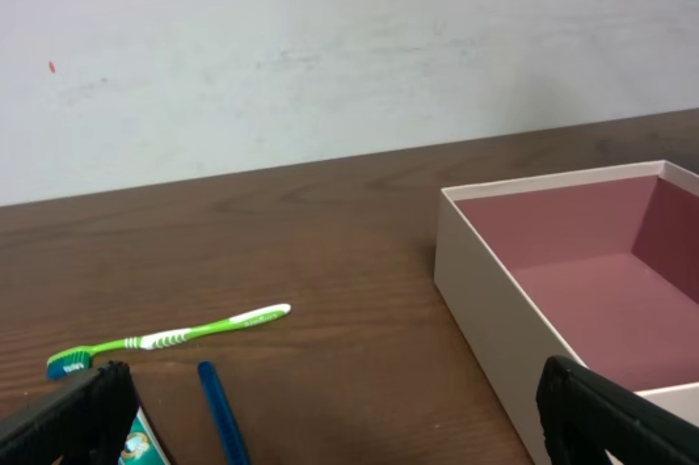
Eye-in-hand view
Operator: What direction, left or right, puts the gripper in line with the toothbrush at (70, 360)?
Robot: left
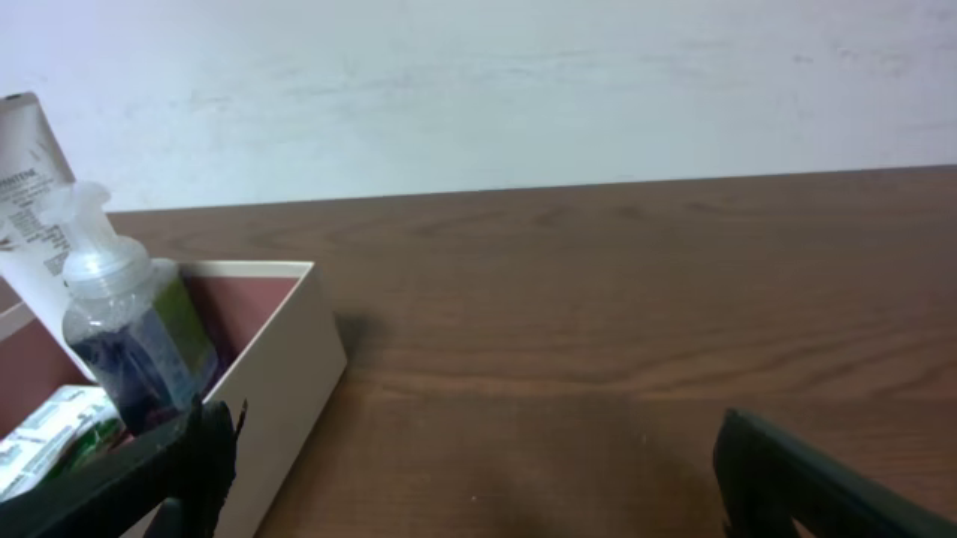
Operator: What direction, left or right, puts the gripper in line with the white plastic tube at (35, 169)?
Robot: left
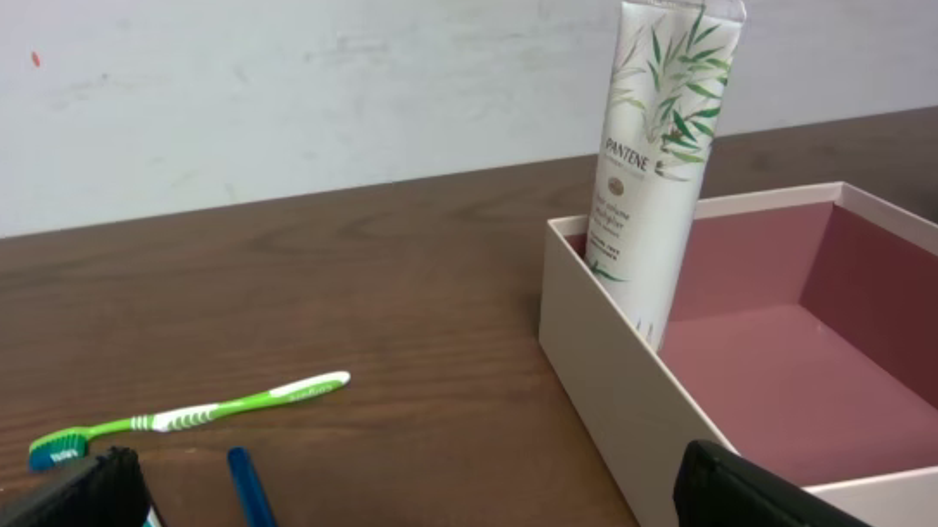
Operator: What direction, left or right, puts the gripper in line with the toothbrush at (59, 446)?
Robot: left
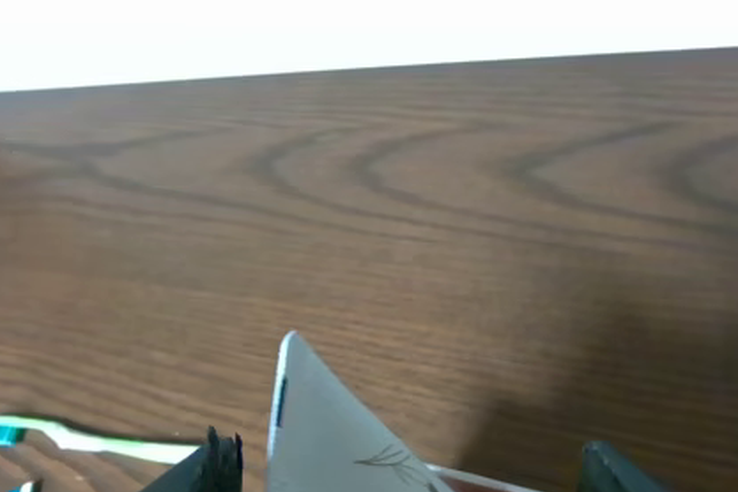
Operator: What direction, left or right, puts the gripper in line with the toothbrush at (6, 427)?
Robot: left
